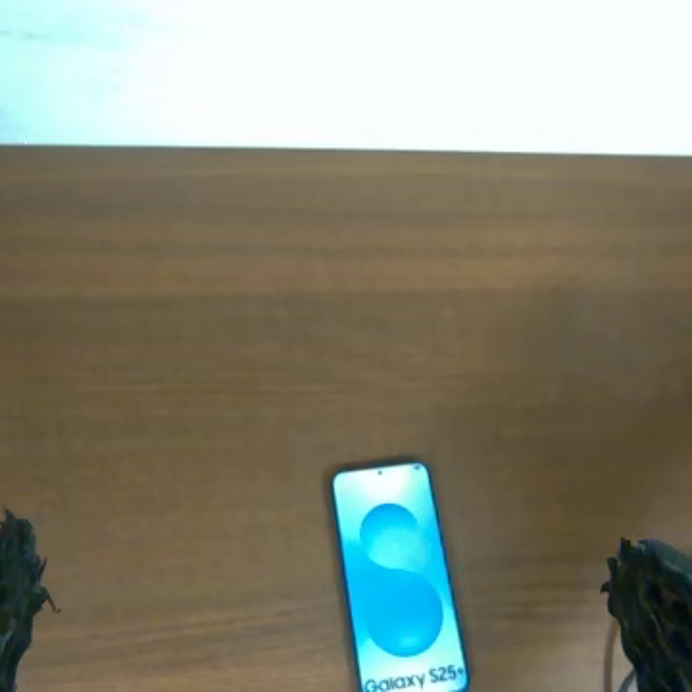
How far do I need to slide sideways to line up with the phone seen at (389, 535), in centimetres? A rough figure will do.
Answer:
Right 4 cm.
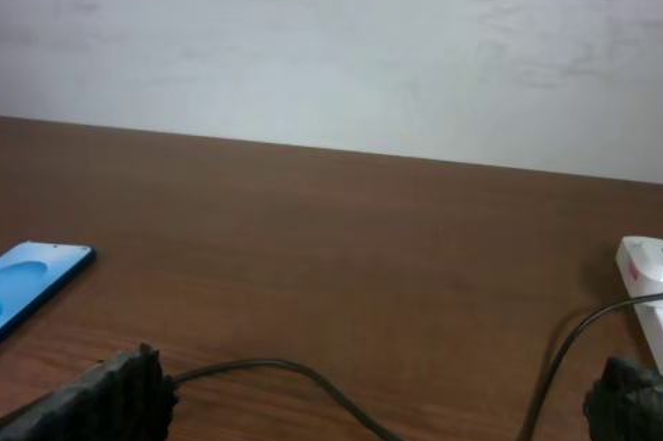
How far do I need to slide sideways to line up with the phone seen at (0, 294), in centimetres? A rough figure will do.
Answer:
Left 30 cm.
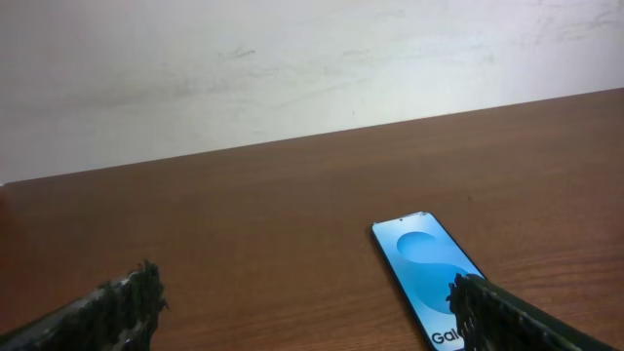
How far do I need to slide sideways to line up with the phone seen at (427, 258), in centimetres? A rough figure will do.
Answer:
Right 11 cm.
